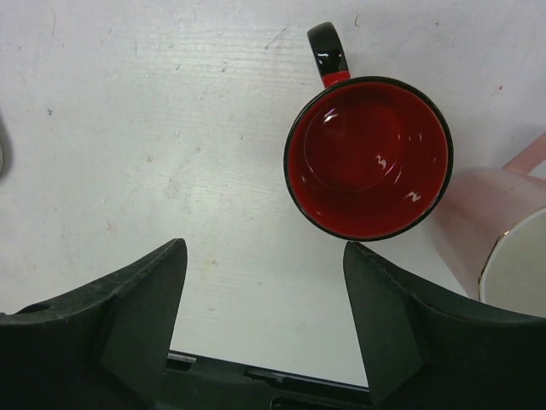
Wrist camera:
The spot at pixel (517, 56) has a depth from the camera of 8.9 in.
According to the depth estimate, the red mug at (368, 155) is 10.0 in from the camera.
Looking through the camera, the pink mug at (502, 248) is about 6.2 in away.
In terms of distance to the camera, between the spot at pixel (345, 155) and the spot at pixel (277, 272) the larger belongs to the spot at pixel (277, 272).
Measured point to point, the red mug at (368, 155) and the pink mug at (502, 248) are 4.7 in apart.
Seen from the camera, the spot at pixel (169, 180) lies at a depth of 11.2 in.
